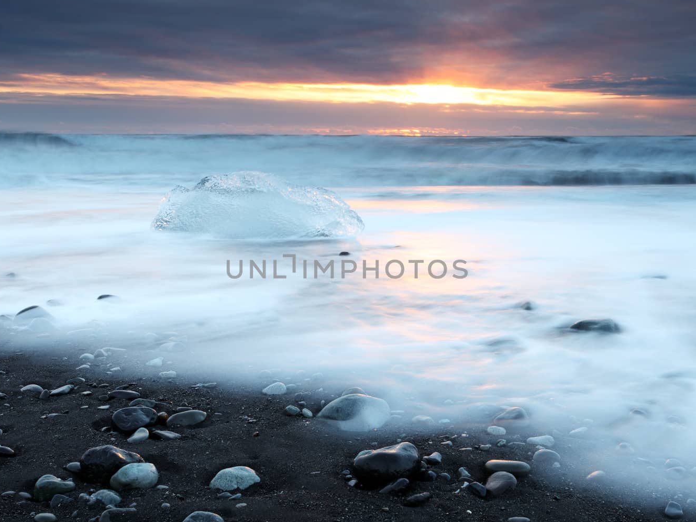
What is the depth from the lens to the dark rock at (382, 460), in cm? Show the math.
Opposite edges: (352, 472), (420, 457)
Real size parallel to the image plane ≈ 17.3 cm
Size in the image = sqrt((420 - 352)^2 + (472 - 457)^2) = 70 px
Focal length ≈ 640 px
Distance = focal length * real size / size in the image = 640 * 17.3 / 70 = 158.2 cm
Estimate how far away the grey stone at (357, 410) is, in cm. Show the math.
Opposite edges: (316, 416), (390, 416)
Real size parallel to the image plane ≈ 22.8 cm
Size in the image = 390 - 316 = 74 px
Distance = focal length * real size / size in the image = 640 * 22.8 / 74 = 197.2 cm
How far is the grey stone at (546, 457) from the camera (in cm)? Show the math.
Opposite edges: (532, 457), (560, 457)
Real size parallel to the image plane ≈ 7.4 cm
Size in the image = 560 - 532 = 28 px
Distance = focal length * real size / size in the image = 640 * 7.4 / 28 = 169.1 cm
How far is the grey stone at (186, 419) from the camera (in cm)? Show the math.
Opposite edges: (166, 420), (207, 416)
Real size parallel to the image plane ≈ 12.5 cm
Size in the image = sqrt((207 - 166)^2 + (420 - 416)^2) = 41 px
Distance = focal length * real size / size in the image = 640 * 12.5 / 41 = 195.1 cm
